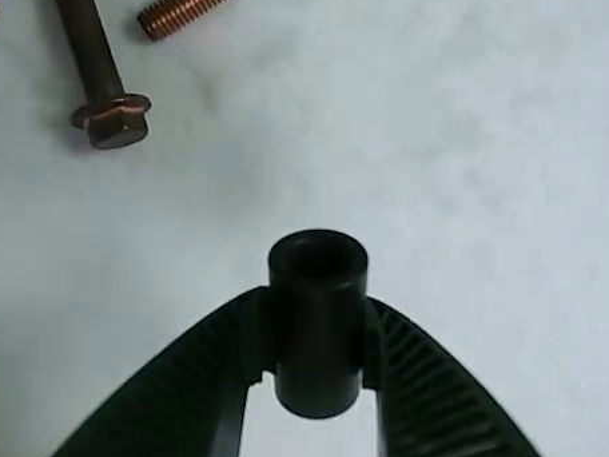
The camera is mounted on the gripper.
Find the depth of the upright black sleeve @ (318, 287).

11.3cm

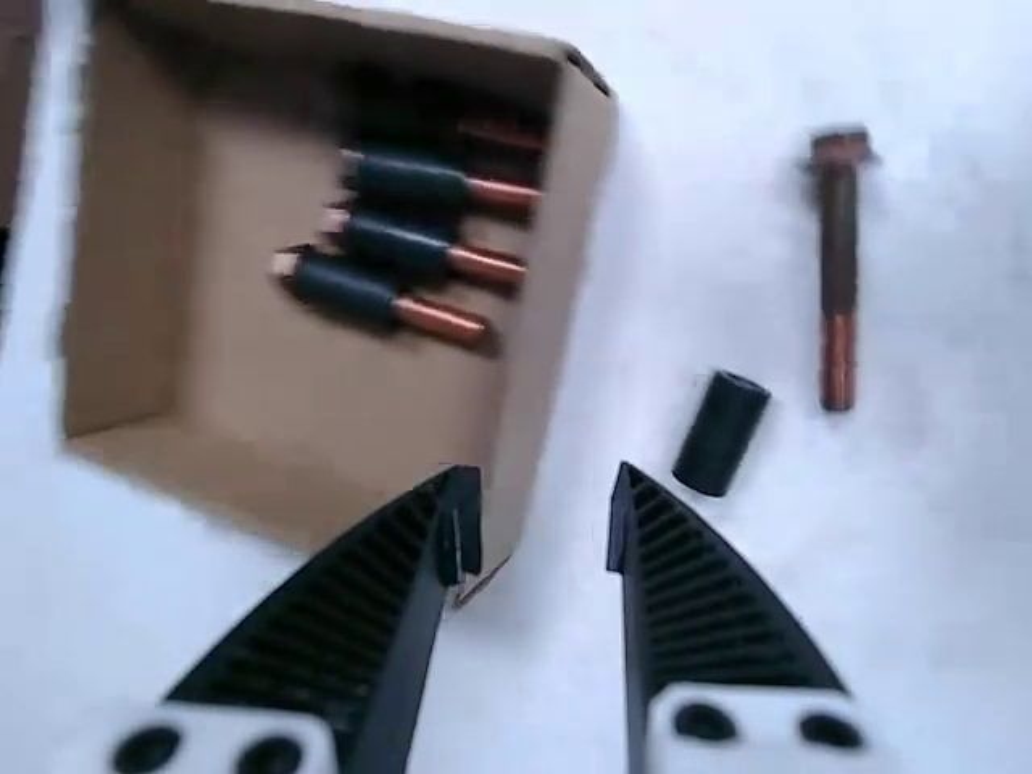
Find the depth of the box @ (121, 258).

24.9cm

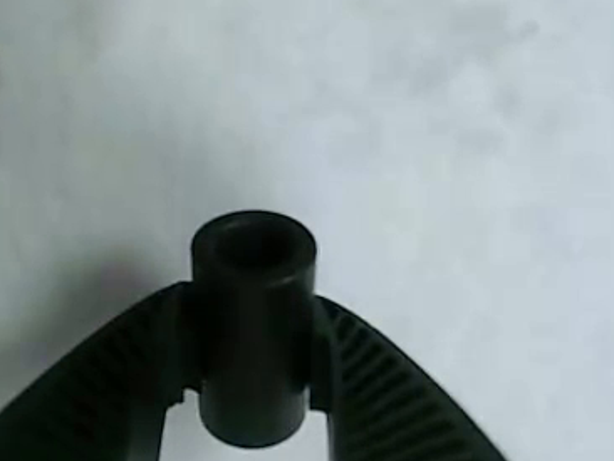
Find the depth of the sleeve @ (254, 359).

12.0cm

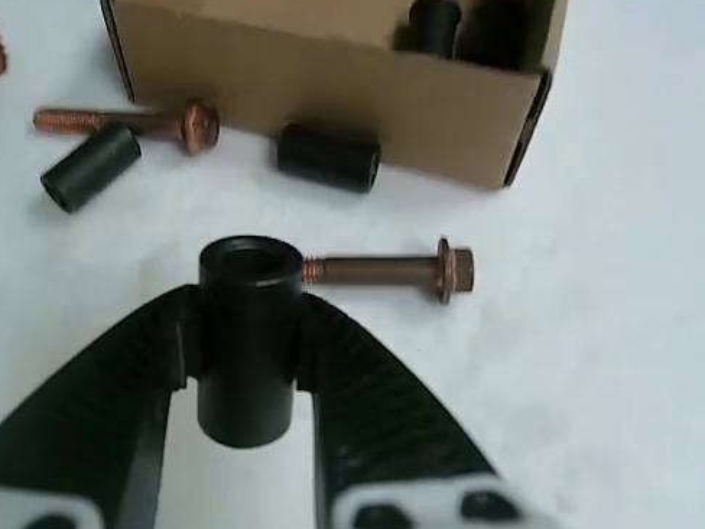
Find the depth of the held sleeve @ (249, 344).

12.5cm

